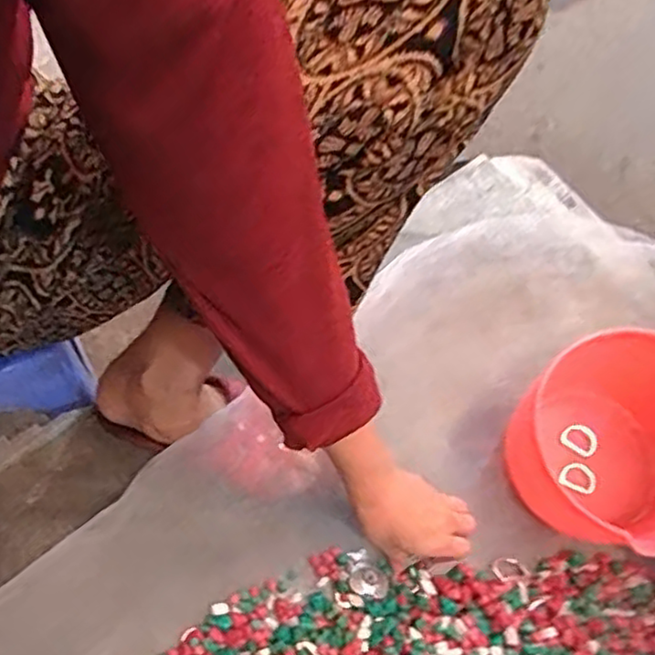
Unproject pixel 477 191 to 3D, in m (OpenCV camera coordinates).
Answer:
(0.159, -0.140, 0.810)

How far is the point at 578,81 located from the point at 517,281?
1.799 feet

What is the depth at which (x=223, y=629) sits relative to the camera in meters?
0.51

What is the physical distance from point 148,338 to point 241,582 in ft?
0.75

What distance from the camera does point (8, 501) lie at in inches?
21.66

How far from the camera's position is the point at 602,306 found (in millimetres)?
764

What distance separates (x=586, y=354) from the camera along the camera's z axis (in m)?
0.68

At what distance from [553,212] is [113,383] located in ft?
1.74

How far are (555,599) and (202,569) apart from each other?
1.033 feet

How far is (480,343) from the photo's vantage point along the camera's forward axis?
704 millimetres

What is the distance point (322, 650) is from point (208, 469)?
0.19 metres

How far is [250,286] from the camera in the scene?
0.34 meters

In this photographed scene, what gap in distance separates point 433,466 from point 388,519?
14.2 centimetres

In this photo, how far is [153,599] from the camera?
50.5cm

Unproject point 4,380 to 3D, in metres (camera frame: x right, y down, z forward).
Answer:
(-0.290, 0.047, 0.555)

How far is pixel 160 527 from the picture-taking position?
0.51m

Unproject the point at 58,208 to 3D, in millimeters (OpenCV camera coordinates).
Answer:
(-168, -71, 411)

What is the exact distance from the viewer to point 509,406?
26.61 inches
